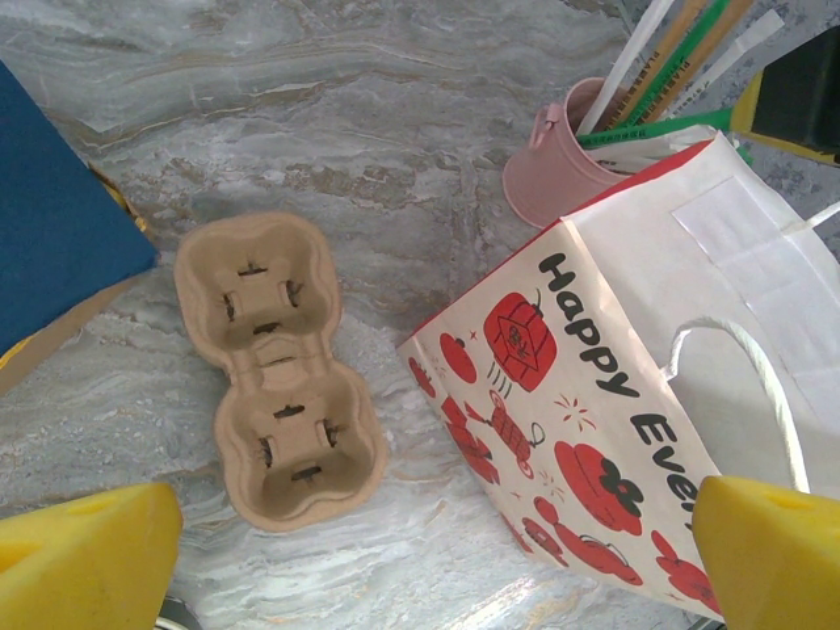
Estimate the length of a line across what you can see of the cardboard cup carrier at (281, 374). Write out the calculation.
Physical span ≈ 21.2 cm
Edge pixels: (238, 216), (321, 520)
Apparent span = √((321 − 238)² + (520 − 216)²) = 315 px
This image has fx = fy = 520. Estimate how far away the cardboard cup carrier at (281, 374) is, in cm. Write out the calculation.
Depth = focal length × physical span / apparent span = 520 × 21.2 / 315 = 35.0 cm
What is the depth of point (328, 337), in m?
0.364
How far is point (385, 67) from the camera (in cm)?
51.3
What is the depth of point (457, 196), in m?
0.501
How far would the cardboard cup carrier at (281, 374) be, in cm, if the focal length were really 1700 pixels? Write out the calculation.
Depth = focal length × physical span / apparent span = 1700 × 21.2 / 315 = 114.4 cm
